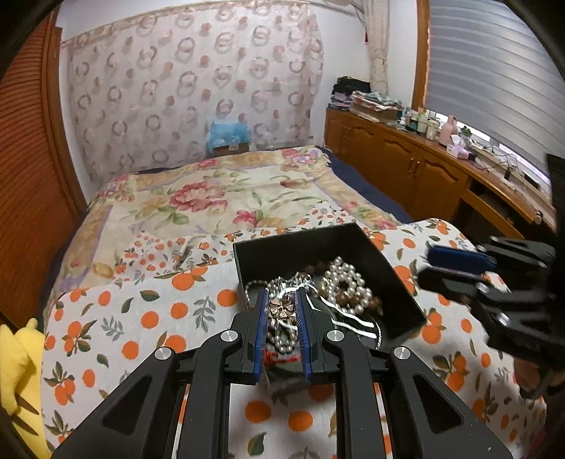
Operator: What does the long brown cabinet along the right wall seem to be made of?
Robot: Wood
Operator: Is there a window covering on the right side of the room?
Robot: Yes, a grey blind covers the window on the right.
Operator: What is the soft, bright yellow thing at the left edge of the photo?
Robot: A yellow cloth or garment
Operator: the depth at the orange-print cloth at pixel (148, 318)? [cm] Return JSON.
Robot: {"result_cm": 18.3}
